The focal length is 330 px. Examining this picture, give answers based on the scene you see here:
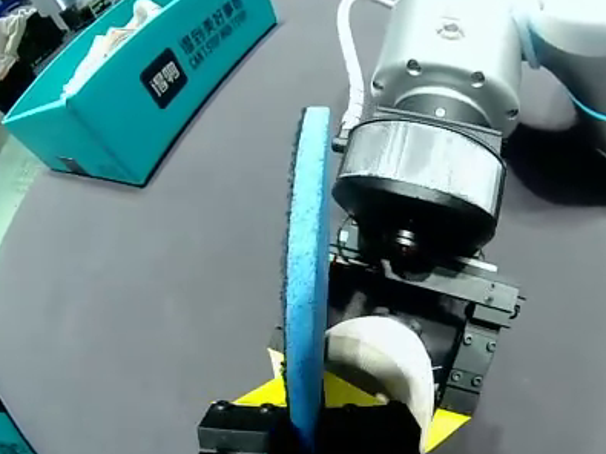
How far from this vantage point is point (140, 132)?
0.317 metres

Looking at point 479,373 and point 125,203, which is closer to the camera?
point 479,373

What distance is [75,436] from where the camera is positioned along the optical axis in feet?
0.708

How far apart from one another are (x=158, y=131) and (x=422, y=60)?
30.1 cm

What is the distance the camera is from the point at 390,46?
0.166 m

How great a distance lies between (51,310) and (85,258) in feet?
0.269

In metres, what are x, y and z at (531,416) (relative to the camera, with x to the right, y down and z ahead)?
(0.158, 0.129, 0.155)

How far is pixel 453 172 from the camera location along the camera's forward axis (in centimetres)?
9.5

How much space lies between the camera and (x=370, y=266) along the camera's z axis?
174 mm

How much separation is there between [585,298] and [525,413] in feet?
0.347

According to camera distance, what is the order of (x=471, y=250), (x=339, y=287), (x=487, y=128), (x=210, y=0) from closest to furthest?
(x=471, y=250), (x=487, y=128), (x=339, y=287), (x=210, y=0)

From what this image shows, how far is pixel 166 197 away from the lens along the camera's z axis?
327mm

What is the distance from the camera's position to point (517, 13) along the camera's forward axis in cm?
13.9

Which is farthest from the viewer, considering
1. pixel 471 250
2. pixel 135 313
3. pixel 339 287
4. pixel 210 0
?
pixel 210 0

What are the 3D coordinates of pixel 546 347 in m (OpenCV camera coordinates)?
(0.177, 0.084, 0.175)

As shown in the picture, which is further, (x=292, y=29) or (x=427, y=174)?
(x=292, y=29)

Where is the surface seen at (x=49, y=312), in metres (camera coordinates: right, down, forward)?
(-0.310, 0.093, 0.296)

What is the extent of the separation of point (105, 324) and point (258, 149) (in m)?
0.237

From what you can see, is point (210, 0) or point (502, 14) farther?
point (210, 0)

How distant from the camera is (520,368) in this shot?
17.4 cm

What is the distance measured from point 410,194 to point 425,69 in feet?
0.313

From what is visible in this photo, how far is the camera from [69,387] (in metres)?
0.244

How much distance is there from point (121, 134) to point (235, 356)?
0.250m
